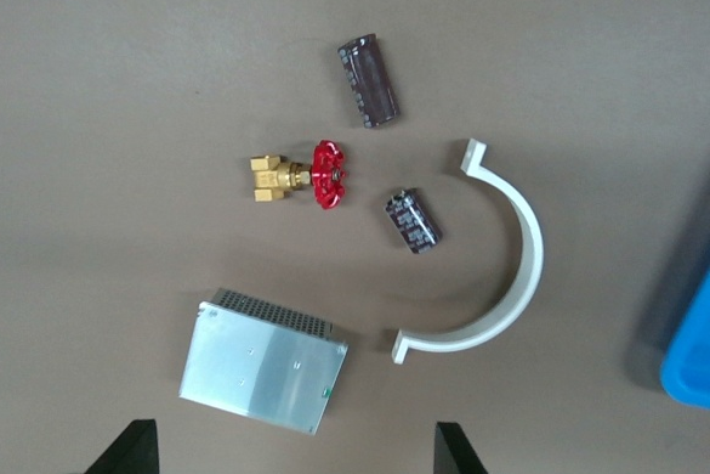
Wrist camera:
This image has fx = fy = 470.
**Question:** Panning a tight window horizontally from the red-handled brass valve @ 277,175 toward the small electrolytic capacitor @ 407,212: is that a pan to the left or right?
A) right
B) left
**Answer:** A

**Question:** Trimming the picture from its left side, which would disappear sooner: the red-handled brass valve or the small electrolytic capacitor @ 407,212?
A) the red-handled brass valve
B) the small electrolytic capacitor
**Answer:** A

**Question:** In pixel coordinates with the origin at the top-left and y increasing downward, which has the larger y value: the short dark-brown electrolytic capacitor @ 361,54 or the red-handled brass valve?
A) the red-handled brass valve
B) the short dark-brown electrolytic capacitor
**Answer:** A

